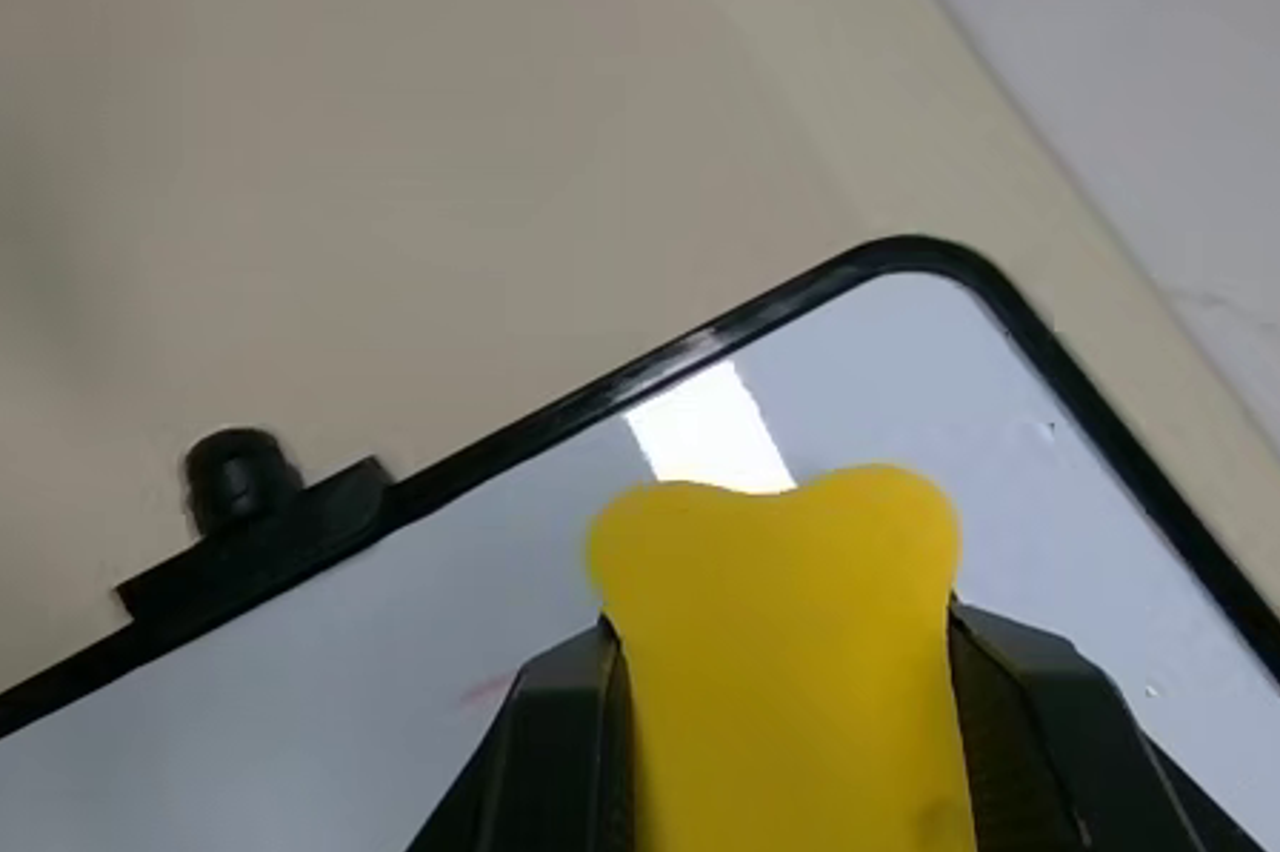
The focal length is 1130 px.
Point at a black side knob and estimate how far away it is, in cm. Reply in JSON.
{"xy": [241, 476], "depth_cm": 12.5}
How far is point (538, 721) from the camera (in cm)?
8.0
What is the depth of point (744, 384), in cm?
12.8
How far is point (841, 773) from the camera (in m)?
0.090
